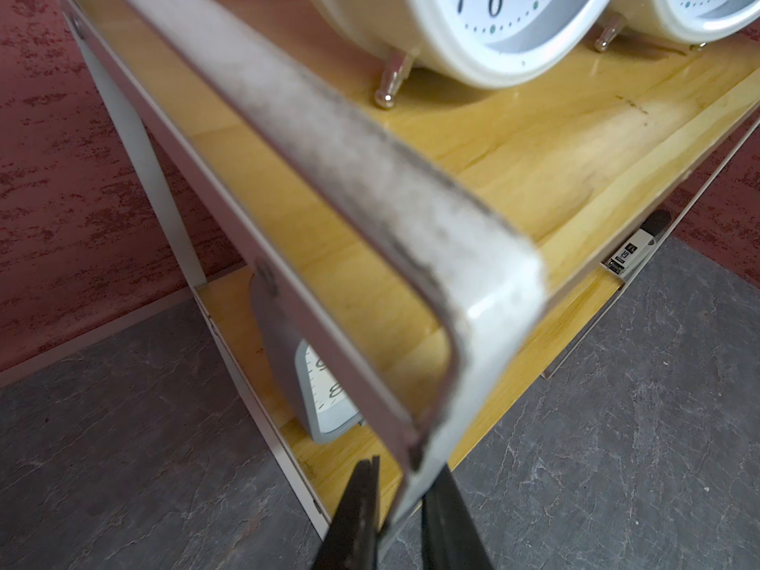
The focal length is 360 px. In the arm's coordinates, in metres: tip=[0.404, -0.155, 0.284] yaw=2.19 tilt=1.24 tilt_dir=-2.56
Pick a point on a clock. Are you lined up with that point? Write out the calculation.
Clock: pixel (478, 13)
Spot straight below the gripper: (401, 474)
Error right in the image ≈ 0.009 m
Error up in the image ≈ 0.073 m
Image right, in the arm's axes = (cos(yaw), sin(yaw)) = (cos(2.19), sin(2.19)) = (-0.580, 0.814)
Image up, in the arm's axes = (-sin(yaw), cos(yaw)) = (-0.814, -0.580)
Move = error right × image right + error up × image up = 0.009 × (-0.580, 0.814) + 0.073 × (-0.814, -0.580) = (-0.065, -0.035) m
Goal = tip + move = (0.404, -0.155) + (-0.065, -0.035) = (0.339, -0.190) m
Length of the move = √((-0.065)² + (-0.035)²) = 0.074 m
Lined up (within 0.02 m)? 0.074 ≥ 0.02, so no
